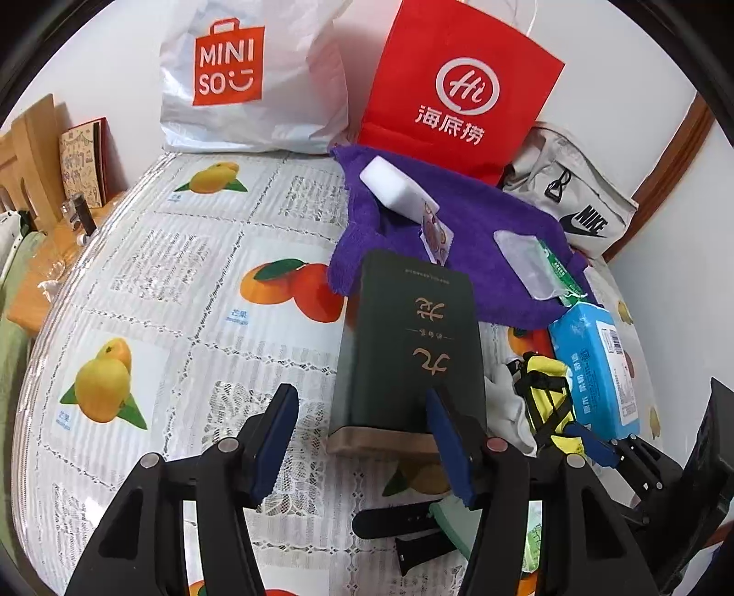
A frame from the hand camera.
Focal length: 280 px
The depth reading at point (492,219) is 35cm.
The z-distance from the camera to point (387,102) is 29cm.
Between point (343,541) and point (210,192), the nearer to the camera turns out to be point (343,541).
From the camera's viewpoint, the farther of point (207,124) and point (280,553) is point (207,124).
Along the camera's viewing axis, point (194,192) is 24cm out.
